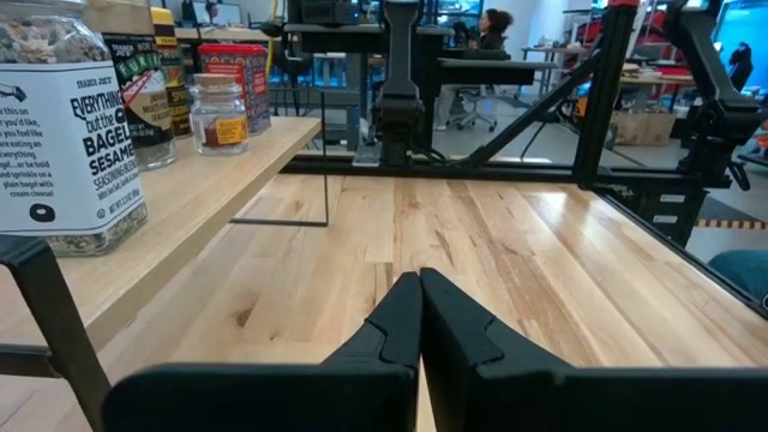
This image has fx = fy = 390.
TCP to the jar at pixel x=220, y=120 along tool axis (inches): 8.5
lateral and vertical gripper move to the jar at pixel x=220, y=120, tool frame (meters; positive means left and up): [0.142, 0.025]
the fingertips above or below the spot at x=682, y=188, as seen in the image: below
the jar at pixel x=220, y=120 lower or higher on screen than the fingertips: higher
